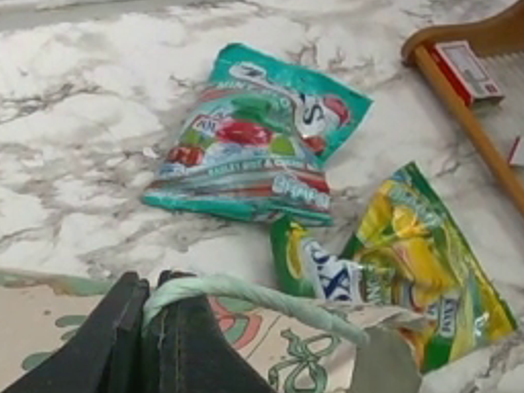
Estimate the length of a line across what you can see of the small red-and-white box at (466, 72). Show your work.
True span ≈ 6.9 cm
Edge pixels: (445, 44), (490, 105)
Apparent span = √((490 − 445)² + (105 − 44)²) = 76 px
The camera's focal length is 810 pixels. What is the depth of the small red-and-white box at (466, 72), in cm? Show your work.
Depth = focal length × true span ÷ apparent span = 810 × 6.9 ÷ 76 = 73.5 cm
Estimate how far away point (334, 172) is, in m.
0.63
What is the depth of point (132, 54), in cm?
65.4
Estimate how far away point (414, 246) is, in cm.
53.5
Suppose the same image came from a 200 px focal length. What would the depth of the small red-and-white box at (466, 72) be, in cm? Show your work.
Depth = focal length × true span ÷ apparent span = 200 × 6.9 ÷ 76 = 18.2 cm
